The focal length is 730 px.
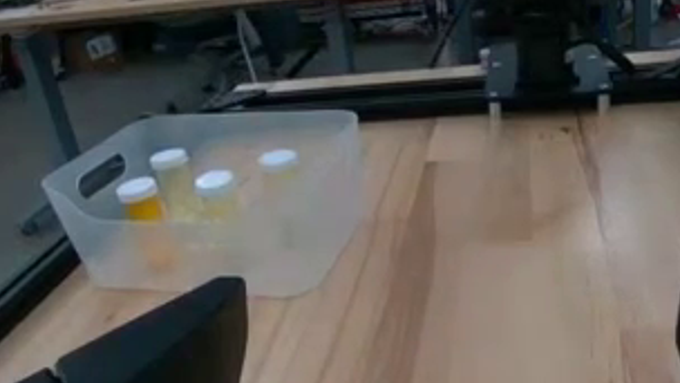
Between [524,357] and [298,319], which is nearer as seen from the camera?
[524,357]

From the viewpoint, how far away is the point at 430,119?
2.455ft

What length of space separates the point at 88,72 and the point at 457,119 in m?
4.36

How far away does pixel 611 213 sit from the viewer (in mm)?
503

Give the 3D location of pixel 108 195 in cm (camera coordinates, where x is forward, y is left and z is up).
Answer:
(57.2, 17.4, -0.4)

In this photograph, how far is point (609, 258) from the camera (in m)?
0.45

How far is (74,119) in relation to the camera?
378.5 centimetres

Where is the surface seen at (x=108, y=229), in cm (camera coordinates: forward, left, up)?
(50.8, 15.5, -2.6)

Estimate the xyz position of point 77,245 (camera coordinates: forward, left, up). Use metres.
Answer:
(0.526, 0.182, -0.038)

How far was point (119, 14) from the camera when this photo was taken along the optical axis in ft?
7.66

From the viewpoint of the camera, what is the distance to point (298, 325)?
44.6cm

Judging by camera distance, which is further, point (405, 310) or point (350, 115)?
point (350, 115)

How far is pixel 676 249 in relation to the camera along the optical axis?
0.45 m

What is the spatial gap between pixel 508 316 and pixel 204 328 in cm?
35.0

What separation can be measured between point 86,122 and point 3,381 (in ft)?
11.33

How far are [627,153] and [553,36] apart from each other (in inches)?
6.22

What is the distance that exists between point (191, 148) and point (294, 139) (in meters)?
0.09

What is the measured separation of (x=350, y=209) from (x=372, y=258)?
0.05 meters

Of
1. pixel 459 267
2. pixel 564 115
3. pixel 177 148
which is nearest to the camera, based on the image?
pixel 459 267

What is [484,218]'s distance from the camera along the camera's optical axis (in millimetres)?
532

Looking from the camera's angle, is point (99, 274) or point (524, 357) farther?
point (99, 274)

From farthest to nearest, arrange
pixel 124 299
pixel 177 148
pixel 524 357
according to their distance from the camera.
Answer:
pixel 177 148 → pixel 124 299 → pixel 524 357

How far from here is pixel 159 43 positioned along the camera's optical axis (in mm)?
4864
